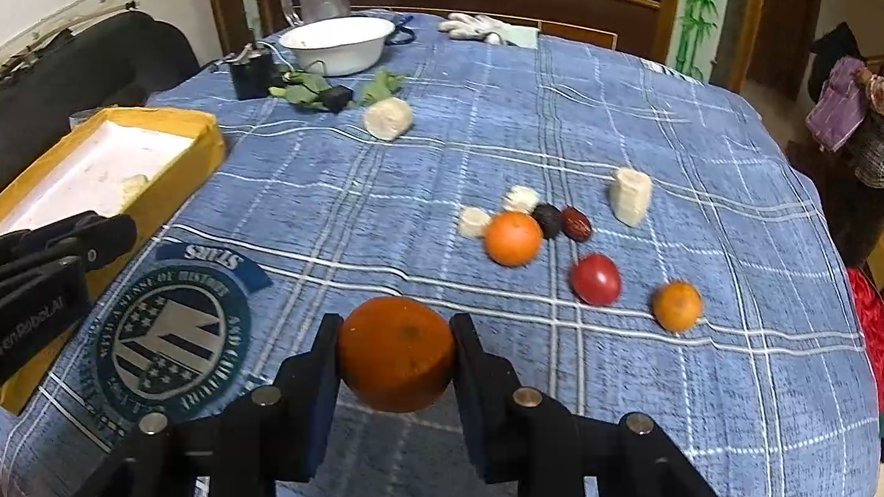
From the image, the width of the small orange at [513, 236] is estimated at 3.3 cm.
